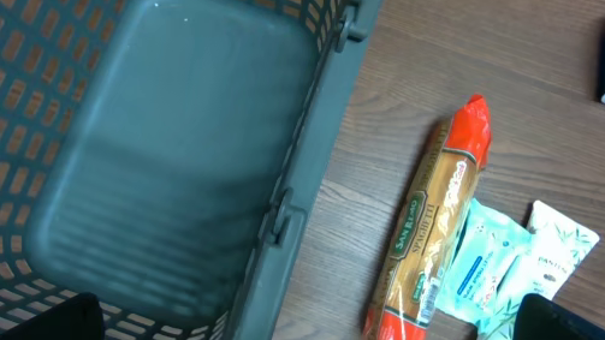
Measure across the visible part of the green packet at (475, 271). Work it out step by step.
True size ~ 12.6 cm
Edges: (453, 316), (504, 214)
Size in the image = sqrt((504 - 453)**2 + (316 - 214)**2) = 114 px
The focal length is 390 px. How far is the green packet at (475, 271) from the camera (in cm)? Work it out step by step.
Distance = focal length * true size / size in the image = 390 * 12.6 / 114 = 43.1 cm
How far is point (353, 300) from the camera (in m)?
0.439
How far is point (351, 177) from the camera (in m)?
0.460
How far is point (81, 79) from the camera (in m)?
0.411
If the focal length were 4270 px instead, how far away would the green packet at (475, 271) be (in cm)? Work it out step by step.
Distance = focal length * true size / size in the image = 4270 * 12.6 / 114 = 471.9 cm
